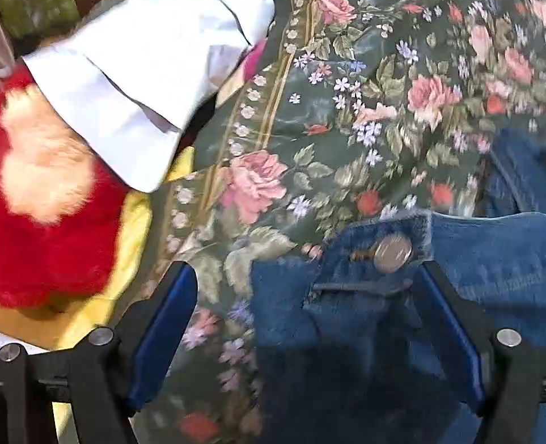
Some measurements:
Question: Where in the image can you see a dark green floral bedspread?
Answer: (388, 65)

